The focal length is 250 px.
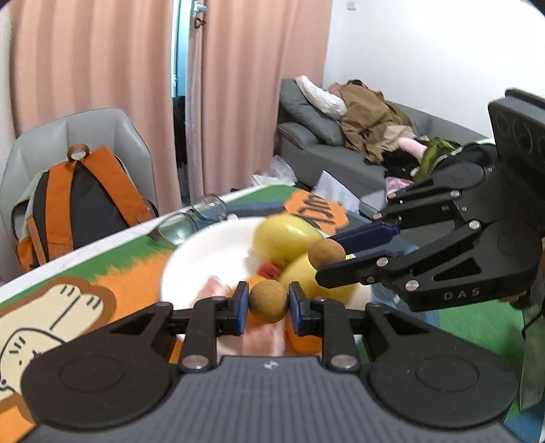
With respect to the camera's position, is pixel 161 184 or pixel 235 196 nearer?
pixel 235 196

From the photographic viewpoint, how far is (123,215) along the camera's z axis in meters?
0.498

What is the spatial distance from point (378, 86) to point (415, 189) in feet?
7.839

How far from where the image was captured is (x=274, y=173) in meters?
2.022

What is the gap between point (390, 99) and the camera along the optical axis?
1944 mm

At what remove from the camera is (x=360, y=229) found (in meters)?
0.176

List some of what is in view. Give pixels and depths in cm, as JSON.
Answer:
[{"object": "orange-and-black backpack", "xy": [78, 204], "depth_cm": 44.6}, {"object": "colourful cartoon-print tablecloth", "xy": [68, 307], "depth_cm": 21.2}, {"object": "white plate", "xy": [201, 252], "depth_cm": 27.3}, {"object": "sofa", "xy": [341, 147], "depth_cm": 189.8}, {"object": "small round brown fruit", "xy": [268, 301], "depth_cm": 14.0}]

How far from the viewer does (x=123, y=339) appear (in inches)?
2.39

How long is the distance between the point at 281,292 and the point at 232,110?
166.1 centimetres

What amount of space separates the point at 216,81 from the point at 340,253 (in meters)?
1.547

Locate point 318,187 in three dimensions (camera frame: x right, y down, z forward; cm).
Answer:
(33.6, -27.6, 172.3)

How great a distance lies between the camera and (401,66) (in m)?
1.707

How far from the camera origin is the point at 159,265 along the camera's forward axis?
29.2cm

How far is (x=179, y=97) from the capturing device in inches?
54.83

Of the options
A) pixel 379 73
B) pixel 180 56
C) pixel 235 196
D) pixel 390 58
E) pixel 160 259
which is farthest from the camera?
pixel 379 73

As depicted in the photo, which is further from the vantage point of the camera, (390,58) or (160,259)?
(390,58)

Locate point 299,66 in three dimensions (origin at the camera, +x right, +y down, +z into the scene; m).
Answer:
(0.260, -1.405, 1.883)

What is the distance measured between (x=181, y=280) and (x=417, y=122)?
2.283m
